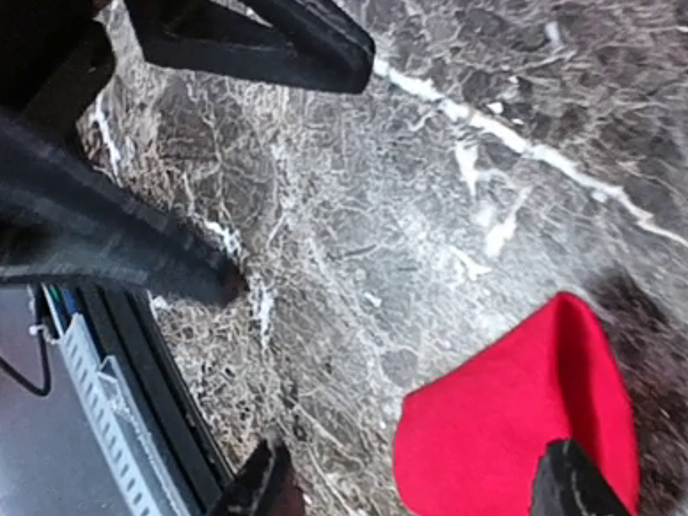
Input: Estimate the distance from the camera to the spot at (433, 62). Use m.
Output: 0.221 meters
Input: Estimate the distance from the camera to the spot at (68, 398). Use m.
Output: 0.435 meters
Input: Estimate the distance from the camera to the spot at (500, 401). Use m.
Output: 0.170 meters
Input: Estimate the distance from the camera to the spot at (229, 176). Use m.
Output: 0.300 meters
Input: Estimate the distance from the camera to the spot at (268, 114). Use m.
Output: 0.282 meters
Input: Estimate the distance from the camera to the spot at (665, 208). Use m.
Output: 0.167 meters
Input: For the log: distance between the spot at (68, 398) and the spot at (665, 208) in m?
Output: 0.431 meters
Input: What distance is there between the spot at (229, 176) and the spot at (268, 114) in m?
Output: 0.039 meters
